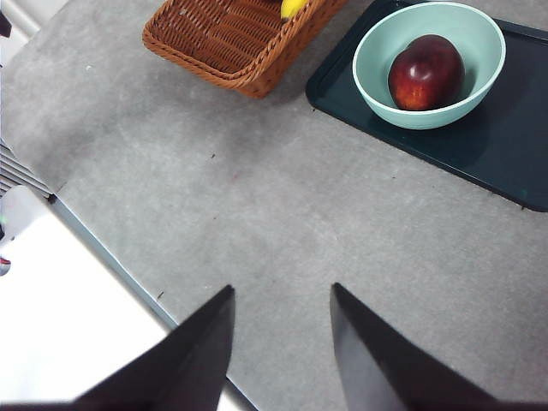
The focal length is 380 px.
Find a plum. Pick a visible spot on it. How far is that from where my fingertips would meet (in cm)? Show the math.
Where the fingertips would meet: pixel (283, 296), depth ≈ 12.3 cm
Plum: pixel (426, 72), depth ≈ 32.0 cm
Ahead = object depth − fingertip depth = 32.0 − 12.3 = 19.7 cm
Right of the fingertips ≈ 11.9 cm
Down from the fingertips ≈ -13.9 cm
Distance = √(ahead² + right² + down²) = √(19.7² + 11.9² + (-13.9)²) = 26.9 cm
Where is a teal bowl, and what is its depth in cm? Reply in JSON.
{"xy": [376, 86], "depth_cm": 37.2}
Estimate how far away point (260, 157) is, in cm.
41.0
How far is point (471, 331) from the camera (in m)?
0.284
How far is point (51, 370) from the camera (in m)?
0.378
